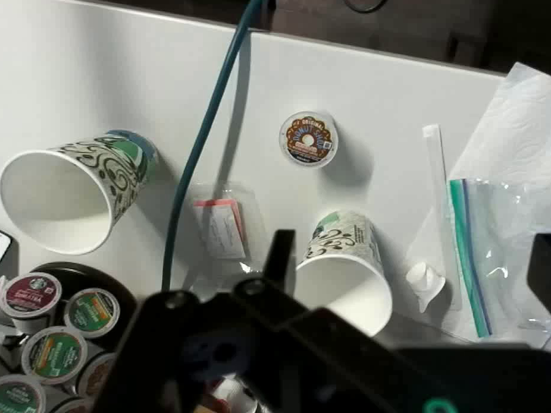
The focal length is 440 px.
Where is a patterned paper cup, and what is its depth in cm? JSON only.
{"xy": [71, 185], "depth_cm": 40.1}
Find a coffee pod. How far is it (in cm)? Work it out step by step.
Location: (29, 299)
Opposite edges: (16, 277), (52, 322)
Size in the image = sqrt((52 - 16)^2 + (322 - 277)^2) = 58 px
Actual size ≈ 5.7 cm
Depth = focal length * actual size / size in the image = 440 * 5.7 / 58 = 43.2 cm
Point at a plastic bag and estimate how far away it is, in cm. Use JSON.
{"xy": [505, 211], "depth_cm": 41.9}
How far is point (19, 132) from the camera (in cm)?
43.6
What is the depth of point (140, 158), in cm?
40.3
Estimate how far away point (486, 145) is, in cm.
39.7
